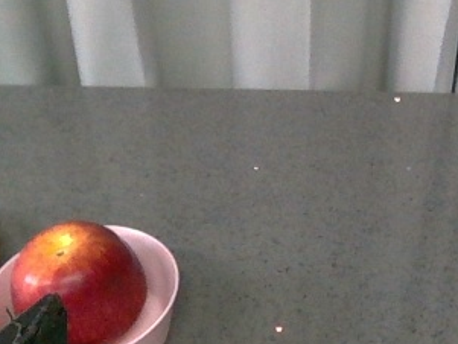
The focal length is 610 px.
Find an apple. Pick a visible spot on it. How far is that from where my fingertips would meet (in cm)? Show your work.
Where the fingertips would meet: at (314, 312), depth ≈ 10.0 cm
Apple: at (78, 261), depth ≈ 34.3 cm
Forward = object depth - fingertip depth = 34.3 - 10.0 = 24.3 cm
Right of the fingertips ≈ -11.5 cm
Down from the fingertips ≈ 2.5 cm
Straight-line distance = √(forward² + right² + down²) = √(24.3² + (-11.5)² + 2.5²) = 27.0 cm
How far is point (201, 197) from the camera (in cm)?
54.4
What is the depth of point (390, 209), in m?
0.53
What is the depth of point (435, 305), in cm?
43.0
